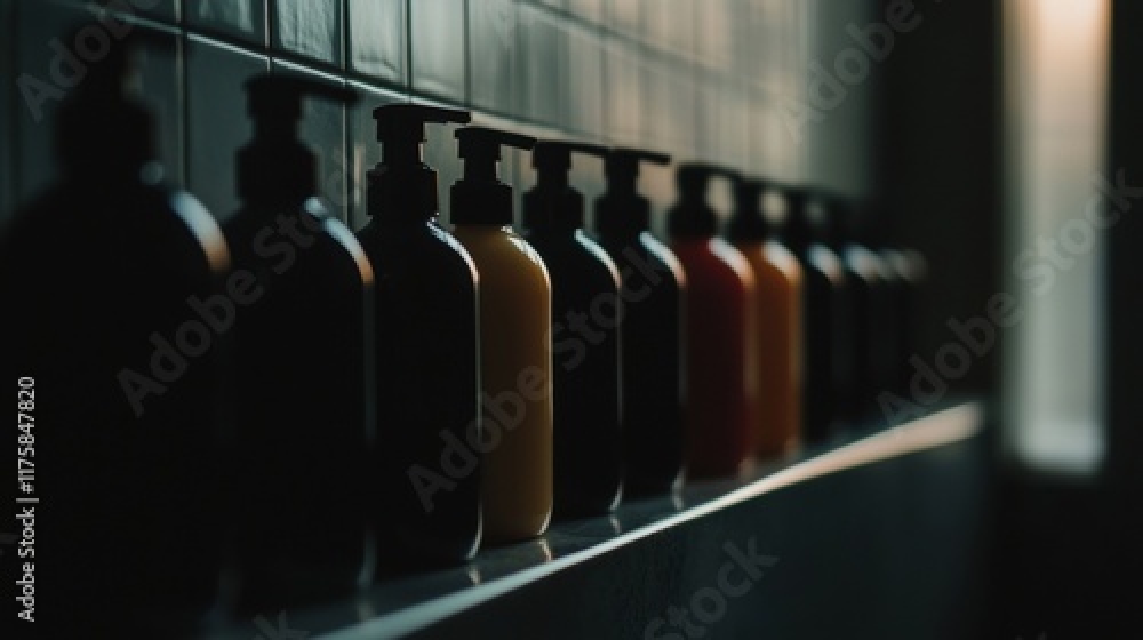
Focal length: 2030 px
Q: What's your best estimate of how long the pump head at (110,108) is? Measure in meters. Use a full sentence.
A: In the real world, the longest dimension of the pump head at (110,108) is about 0.06 m.
Q: Determine whether the dark bottle at (298,369) is narrower than 0.04 m. Write 1 for yes and 0 for no.
A: 0
Q: Which one is less deep in the scene, the amber bottle at (506,341) or the red bottle at (714,332)? Use a full sentence.
A: Comparing the amber bottle at (506,341) with the red bottle at (714,332), the nearer to the camera is the amber bottle.
